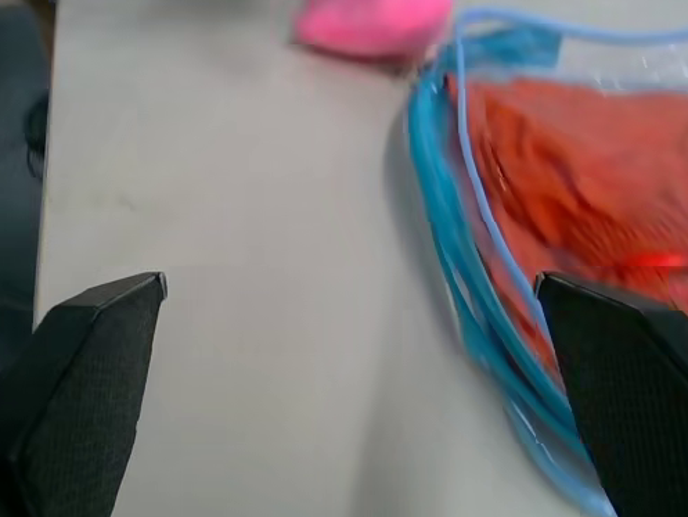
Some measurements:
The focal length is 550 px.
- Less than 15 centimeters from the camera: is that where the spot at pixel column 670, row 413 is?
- yes
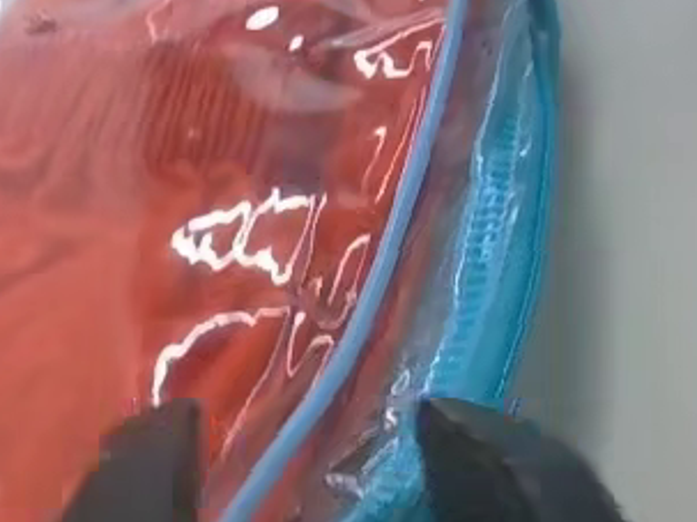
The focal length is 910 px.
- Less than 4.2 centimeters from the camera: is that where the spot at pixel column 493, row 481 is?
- no
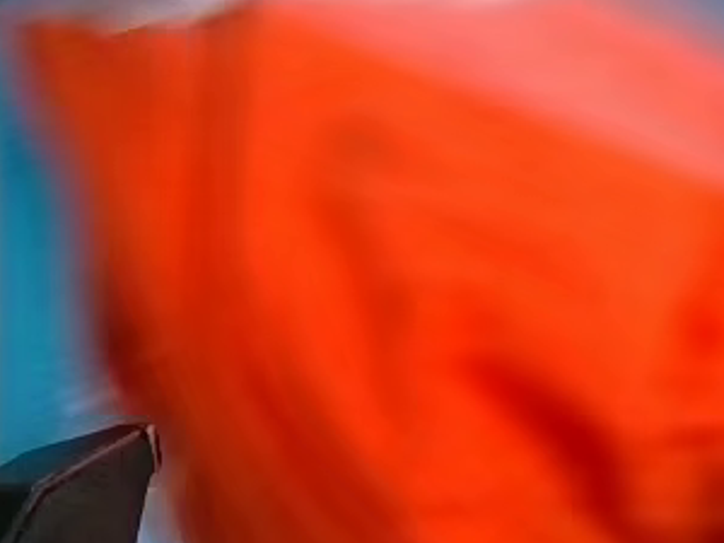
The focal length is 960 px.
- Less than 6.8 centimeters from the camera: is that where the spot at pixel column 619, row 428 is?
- no
